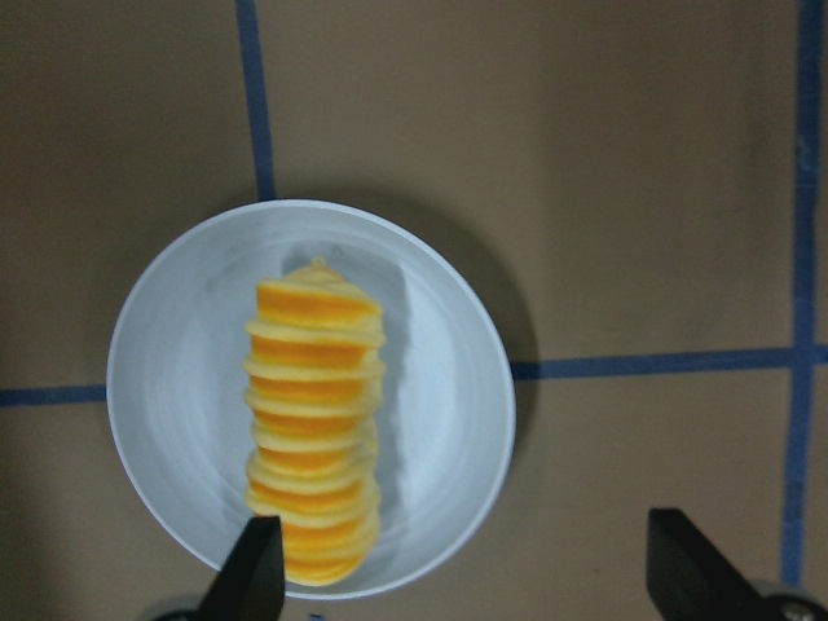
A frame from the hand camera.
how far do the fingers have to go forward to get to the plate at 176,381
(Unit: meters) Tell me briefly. The plate at 176,381: 0.156 m.
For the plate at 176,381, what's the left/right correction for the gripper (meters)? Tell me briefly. Estimate: 0.138 m left.
